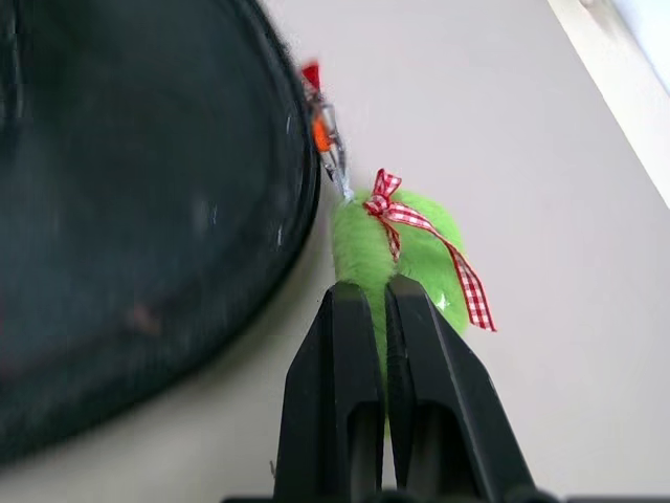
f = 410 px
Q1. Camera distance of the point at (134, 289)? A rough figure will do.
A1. 4 inches.

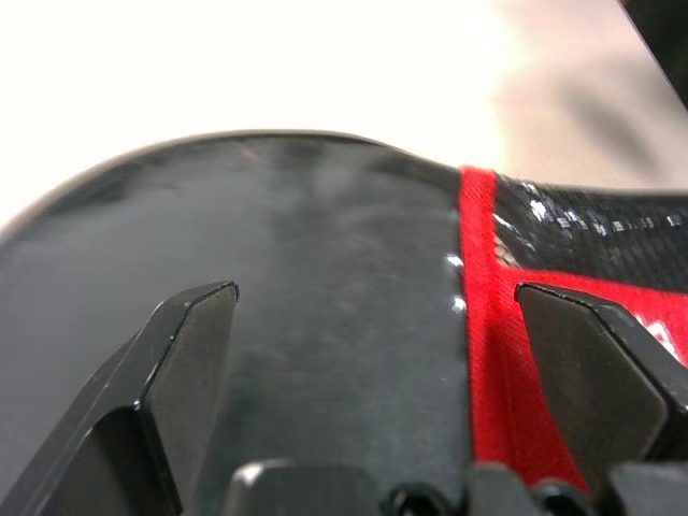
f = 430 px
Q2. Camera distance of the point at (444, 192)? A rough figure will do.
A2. 6 inches.

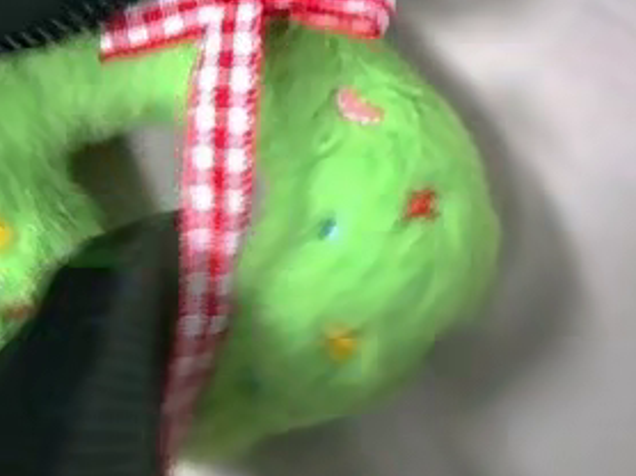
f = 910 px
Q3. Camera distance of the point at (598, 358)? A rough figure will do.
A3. 4 inches.

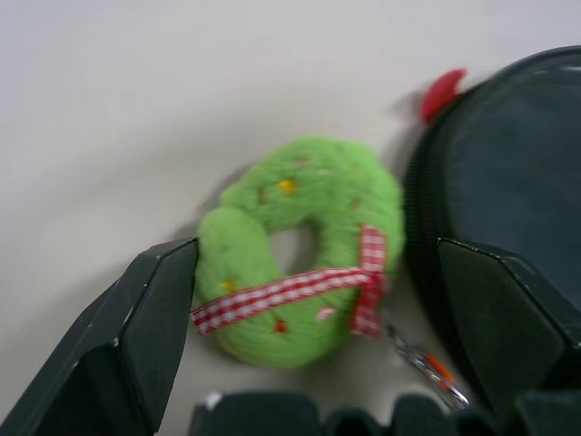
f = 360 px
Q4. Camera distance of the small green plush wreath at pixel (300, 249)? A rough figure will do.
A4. 5 inches.

